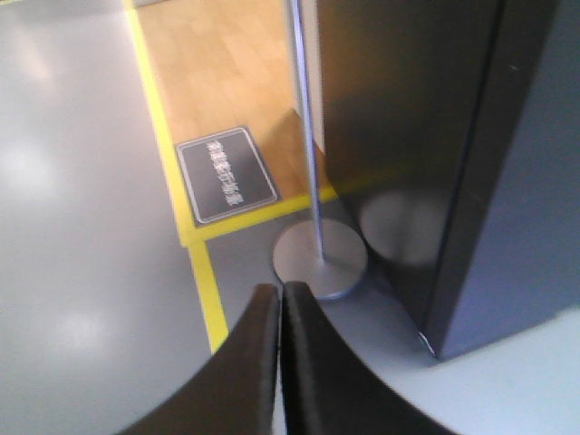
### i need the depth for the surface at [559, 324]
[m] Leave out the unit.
1.09

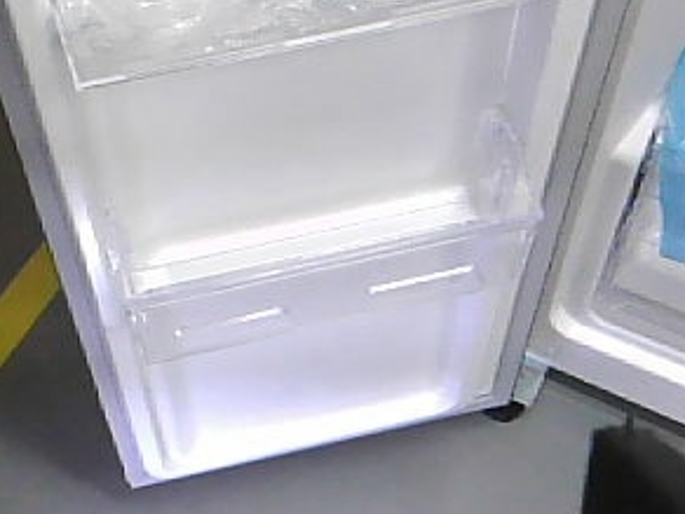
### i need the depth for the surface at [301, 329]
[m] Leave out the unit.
0.89

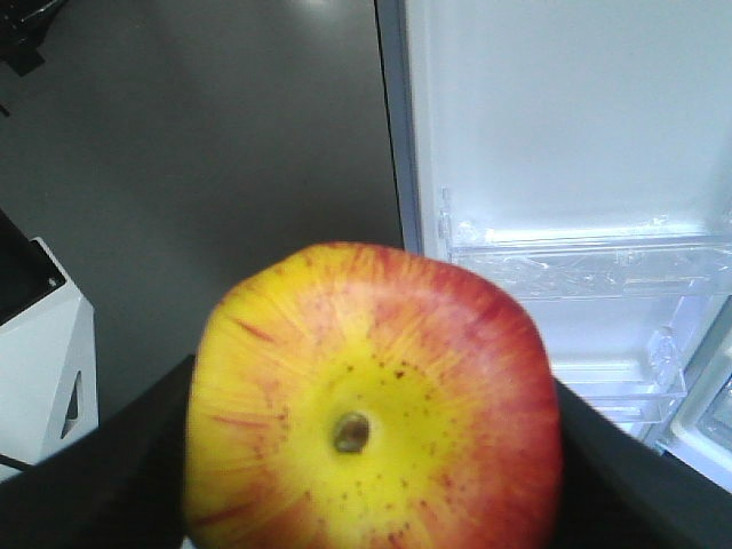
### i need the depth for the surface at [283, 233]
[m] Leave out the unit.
1.60

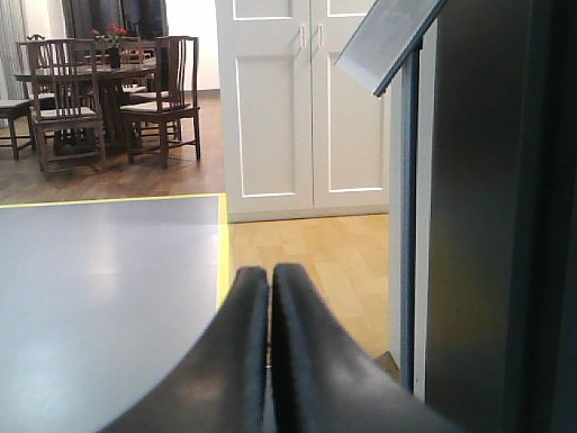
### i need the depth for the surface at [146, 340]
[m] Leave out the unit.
1.93

